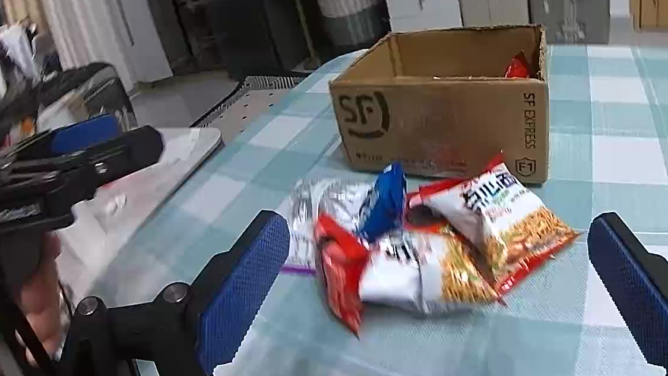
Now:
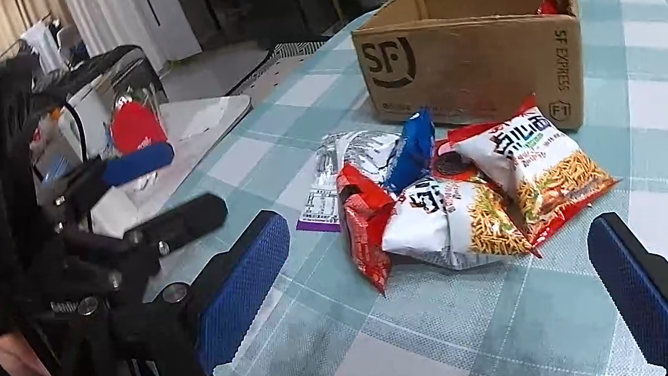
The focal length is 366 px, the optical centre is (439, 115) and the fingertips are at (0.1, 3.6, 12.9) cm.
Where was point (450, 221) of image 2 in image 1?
[422, 272]
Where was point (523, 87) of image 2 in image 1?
[492, 144]
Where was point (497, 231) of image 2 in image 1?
[466, 281]
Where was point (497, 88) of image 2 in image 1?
[467, 144]
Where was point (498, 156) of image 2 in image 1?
[467, 211]
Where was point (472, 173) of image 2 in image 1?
[442, 225]
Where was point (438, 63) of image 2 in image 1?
[411, 118]
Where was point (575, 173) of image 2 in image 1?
[539, 228]
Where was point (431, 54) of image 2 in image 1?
[405, 109]
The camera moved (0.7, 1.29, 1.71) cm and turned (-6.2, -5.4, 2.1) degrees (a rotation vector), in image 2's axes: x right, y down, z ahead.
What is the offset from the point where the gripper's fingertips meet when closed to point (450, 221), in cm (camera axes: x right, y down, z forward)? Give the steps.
Match in image 1: (422, 272)
Lens distortion: too large to triangulate
Estimated depth: about 21.8 cm
Right of the camera: about 0.7 cm
Down from the camera: about 6.5 cm
From the fingertips = (right, down, depth) - fingertips = (0.7, 6.5, 21.8) - (0.1, 3.6, 12.9) = (0.6, 2.9, 8.9) cm
Between the fingers? no
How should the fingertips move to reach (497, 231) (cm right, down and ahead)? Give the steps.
Match in image 1: (466, 281)
Lens distortion: small
Corrected for the turn = (466, 281) rotated by (6.2, 5.4, -2.1) degrees = (504, 235)
Disparity in x = 504 - 497 = 7 px, too small to triangulate
Estimated depth: about 20.7 cm
Right of the camera: about 3.5 cm
Down from the camera: about 6.9 cm
From the fingertips = (right, down, depth) - fingertips = (3.5, 6.9, 20.7) - (0.1, 3.6, 12.9) = (3.4, 3.3, 7.8) cm
Between the fingers? no
